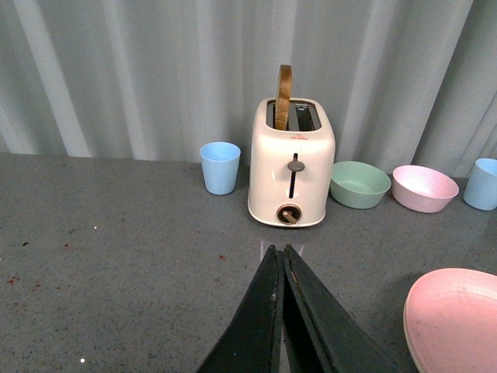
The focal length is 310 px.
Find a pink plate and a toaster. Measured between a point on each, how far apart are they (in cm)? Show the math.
Pink plate: pixel (451, 303), depth ≈ 40.6 cm
Toaster: pixel (292, 158), depth ≈ 45.1 cm
Gap across the image ≈ 28.3 cm
Depth gap = 45.1 - 40.6 = 4.5 cm
Straight-line distance = √(gap across the image² + depth gap²) = √(28.3² + 4.5²) = 28.7 cm
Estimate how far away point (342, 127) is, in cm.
64.8
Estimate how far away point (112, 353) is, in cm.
34.5
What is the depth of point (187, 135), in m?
0.701
